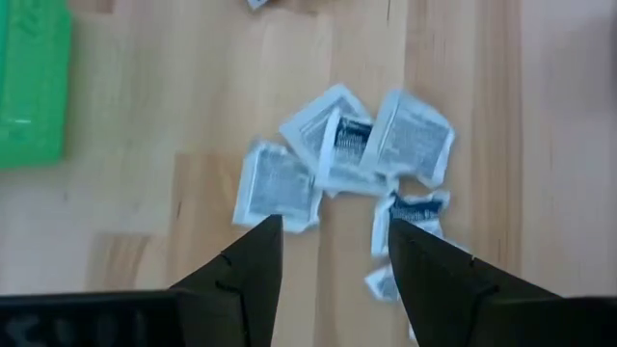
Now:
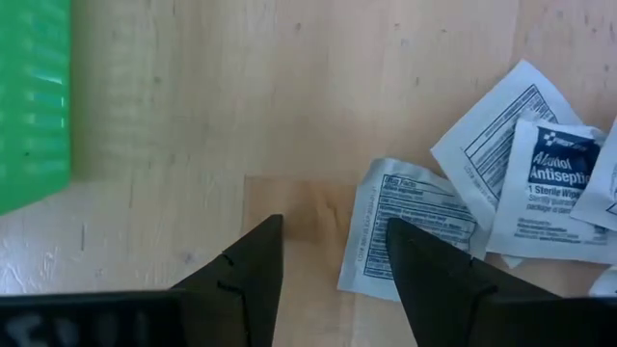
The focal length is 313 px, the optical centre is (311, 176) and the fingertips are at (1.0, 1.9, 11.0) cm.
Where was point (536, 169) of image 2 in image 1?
[339, 140]
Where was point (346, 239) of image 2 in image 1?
[238, 191]
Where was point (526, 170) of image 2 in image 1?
[333, 140]
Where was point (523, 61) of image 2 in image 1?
[339, 83]
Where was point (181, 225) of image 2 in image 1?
[133, 186]
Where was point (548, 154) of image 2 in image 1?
[345, 132]
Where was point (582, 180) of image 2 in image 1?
[362, 146]
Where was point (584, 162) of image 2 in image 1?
[363, 136]
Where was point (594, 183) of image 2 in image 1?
[369, 147]
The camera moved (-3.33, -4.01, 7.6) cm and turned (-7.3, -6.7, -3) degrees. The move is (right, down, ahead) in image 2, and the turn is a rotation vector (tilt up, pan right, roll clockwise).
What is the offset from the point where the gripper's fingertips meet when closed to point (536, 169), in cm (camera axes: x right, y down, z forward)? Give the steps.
Match in image 1: (339, 140)
Lens distortion: small
With the camera's turn undone = (339, 140) rotated by (7.3, 6.7, 3) degrees = (381, 100)
Shift in x = 381 - 536 = -155 px
Pixels from centre = 381 - 311 = 70 px
Depth = (focal length * move right - pixels from centre * move ahead) / shift = (313 * (-3.33) - 70 * 7.6) / (-155) = (-1042.29 - 532) / (-155) = -1574.29 / (-155) = 10.2 cm
Right of the camera = (x - centre x) * depth / focal length = (536 - 311) * 10.2 / 313 = 7.3 cm
Down from the camera = (y - centre y) * depth / focal length = (169 - 176) * 10.2 / 313 = -0.2 cm
From the fingertips = (right, down, depth) - fingertips = (7.3, -0.2, 10.2) - (1.0, 1.9, 11.0) = (6.3, -2.1, -0.8) cm
Between the fingers? no
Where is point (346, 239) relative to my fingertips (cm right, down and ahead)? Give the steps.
Match in image 1: (238, 191)
Lens distortion: small
With the camera's turn undone = (238, 191) rotated by (7.3, 6.7, 3) degrees = (276, 148)
Shift in y = 148 - 239 = -91 px
Pixels from centre = 148 - 176 = -28 px
Depth = (focal length * move down - pixels from centre * move ahead) / shift = (313 * (-4.01) - (-28) * 7.6) / (-91) = (-1255.13 - (-212.8)) / (-91) = -1042.33 / (-91) = 11.5 cm
Right of the camera = (x - centre x) * depth / focal length = (346 - 311) * 11.5 / 313 = 1.3 cm
Down from the camera = (y - centre y) * depth / focal length = (239 - 176) * 11.5 / 313 = 2.3 cm
From the fingertips = (right, down, depth) - fingertips = (1.3, 2.3, 11.5) - (1.0, 1.9, 11.0) = (0.3, 0.4, 0.5) cm
Between the fingers? yes
